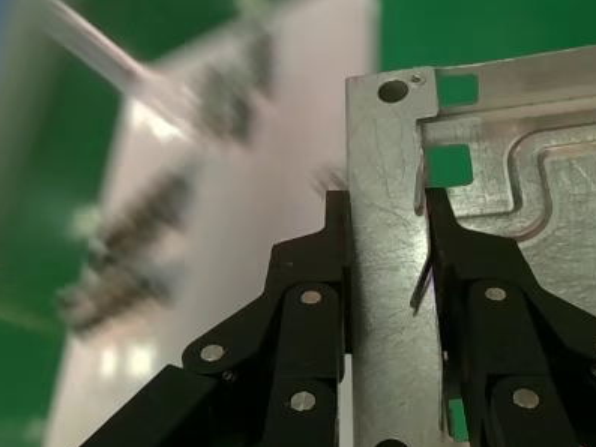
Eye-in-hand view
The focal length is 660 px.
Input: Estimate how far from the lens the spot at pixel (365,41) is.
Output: 0.697 m.
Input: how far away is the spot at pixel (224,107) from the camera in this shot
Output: 0.785 m.
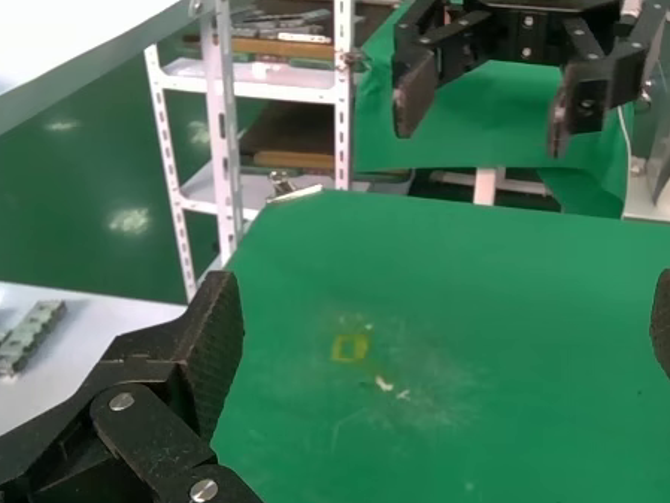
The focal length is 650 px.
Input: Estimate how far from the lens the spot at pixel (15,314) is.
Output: 0.819 m.
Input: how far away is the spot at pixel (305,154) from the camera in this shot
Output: 1.717 m.
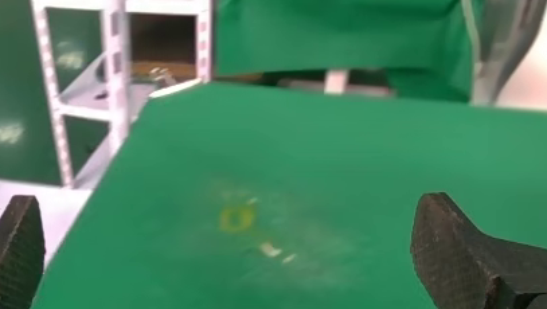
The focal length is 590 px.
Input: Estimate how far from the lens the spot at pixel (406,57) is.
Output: 1.514 m.
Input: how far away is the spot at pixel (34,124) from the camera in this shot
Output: 2.330 m.
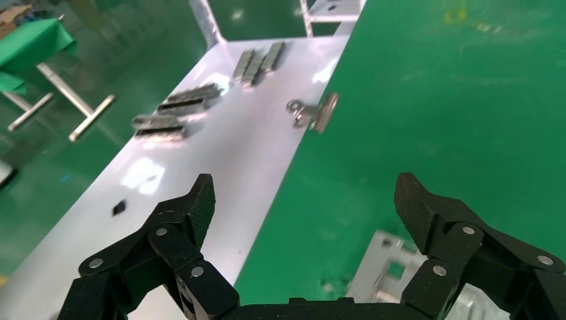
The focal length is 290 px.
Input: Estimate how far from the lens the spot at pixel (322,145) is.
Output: 0.364 m.
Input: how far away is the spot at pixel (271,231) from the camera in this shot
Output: 0.309 m.
